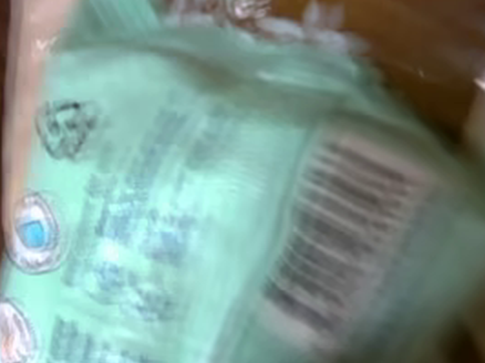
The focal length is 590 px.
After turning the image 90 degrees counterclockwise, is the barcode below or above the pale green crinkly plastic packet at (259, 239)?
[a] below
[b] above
b

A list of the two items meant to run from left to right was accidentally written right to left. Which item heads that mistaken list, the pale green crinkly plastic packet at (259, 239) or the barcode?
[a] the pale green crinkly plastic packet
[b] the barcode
b

